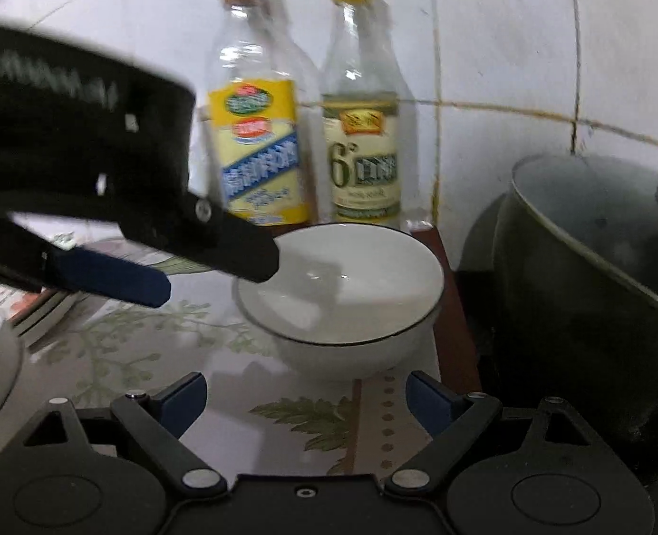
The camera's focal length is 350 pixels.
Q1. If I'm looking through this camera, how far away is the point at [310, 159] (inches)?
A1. It's 12 in away.

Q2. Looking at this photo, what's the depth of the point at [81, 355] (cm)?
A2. Somewhere near 23 cm.

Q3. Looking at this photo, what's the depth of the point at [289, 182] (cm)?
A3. I'd say 30 cm.

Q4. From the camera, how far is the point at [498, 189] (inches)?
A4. Roughly 14 in.

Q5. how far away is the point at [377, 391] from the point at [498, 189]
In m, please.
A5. Estimated: 0.27 m.

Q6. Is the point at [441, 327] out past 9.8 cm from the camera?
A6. Yes

